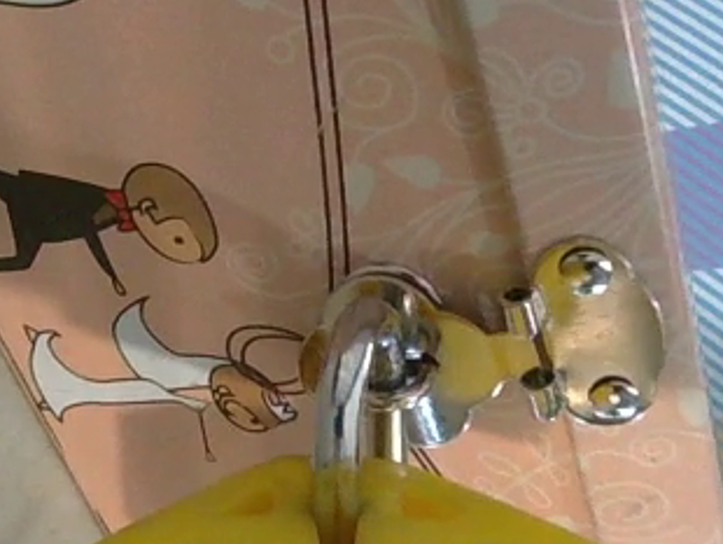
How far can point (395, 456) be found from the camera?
10.0 centimetres

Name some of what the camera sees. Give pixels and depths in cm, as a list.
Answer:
- silvery shackle [355, 351]: 9.0 cm

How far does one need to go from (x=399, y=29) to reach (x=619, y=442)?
54 millimetres

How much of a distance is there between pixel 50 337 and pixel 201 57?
4.6 cm

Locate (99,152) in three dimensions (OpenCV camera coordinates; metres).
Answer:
(-0.030, -0.014, 0.103)

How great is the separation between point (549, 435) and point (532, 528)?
0.110 ft

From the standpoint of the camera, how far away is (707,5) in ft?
1.850

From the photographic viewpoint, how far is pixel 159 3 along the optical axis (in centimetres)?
9.2

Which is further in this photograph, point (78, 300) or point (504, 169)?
point (78, 300)

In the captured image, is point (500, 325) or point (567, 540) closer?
point (567, 540)

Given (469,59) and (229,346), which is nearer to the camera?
(469,59)

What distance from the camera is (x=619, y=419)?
0.104 meters

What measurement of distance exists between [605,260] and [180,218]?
0.047 m

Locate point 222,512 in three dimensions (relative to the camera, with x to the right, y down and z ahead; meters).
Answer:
(-0.012, 0.020, 0.081)

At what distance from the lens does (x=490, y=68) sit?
0.293 ft

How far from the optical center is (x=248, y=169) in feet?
0.330

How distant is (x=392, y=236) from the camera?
0.101 m

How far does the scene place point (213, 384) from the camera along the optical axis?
119mm
